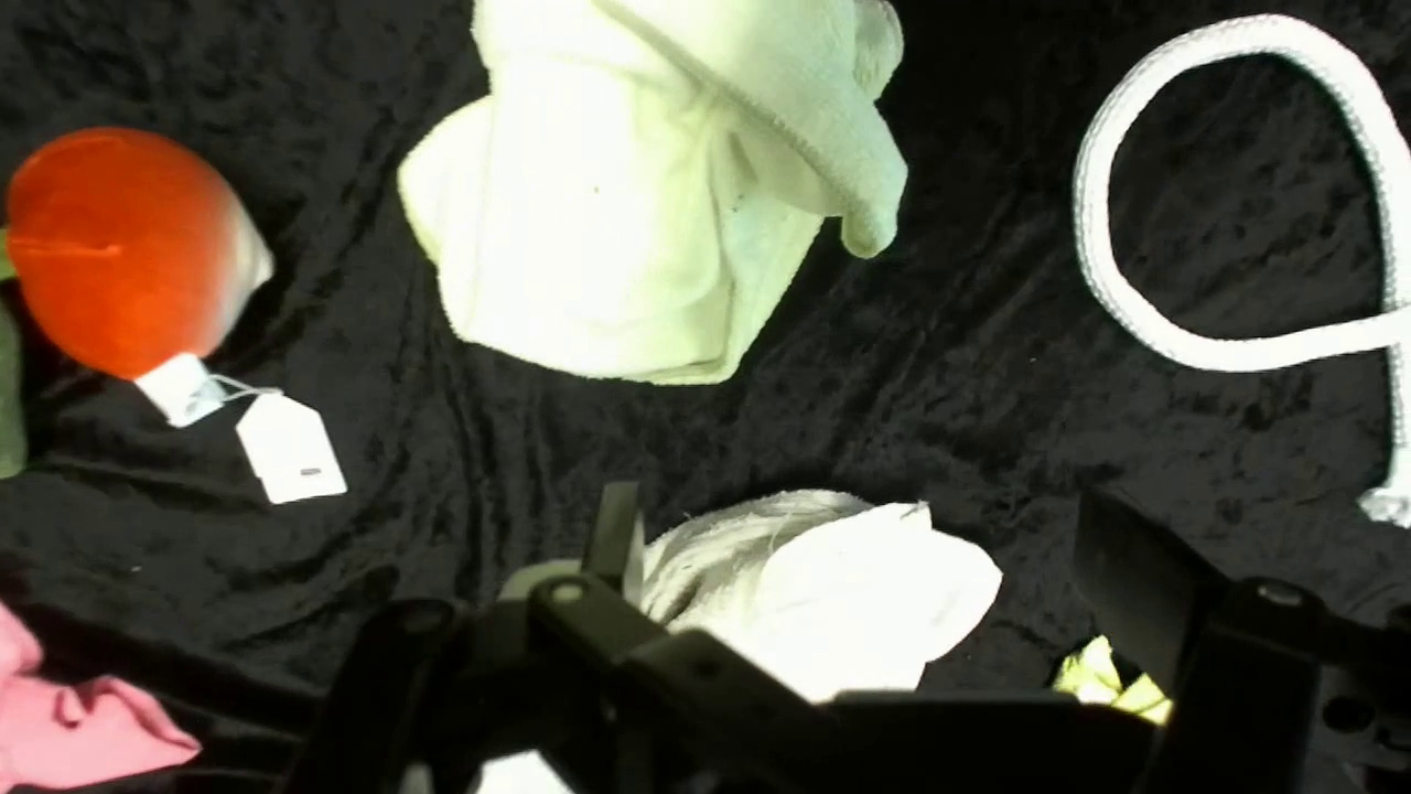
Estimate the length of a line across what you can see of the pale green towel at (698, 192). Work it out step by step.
Actual span ~ 18.7 cm
Edges: (399, 192), (903, 192)
Span in pixels = 903 - 399 = 504 px
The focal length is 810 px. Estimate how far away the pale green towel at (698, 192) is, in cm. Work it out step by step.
Distance = focal length * actual span / span in pixels = 810 * 18.7 / 504 = 30.1 cm
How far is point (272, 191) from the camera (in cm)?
31.7
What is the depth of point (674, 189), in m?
0.299
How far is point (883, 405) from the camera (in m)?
0.377
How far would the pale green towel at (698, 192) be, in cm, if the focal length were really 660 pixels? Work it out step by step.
Distance = focal length * actual span / span in pixels = 660 * 18.7 / 504 = 24.5 cm
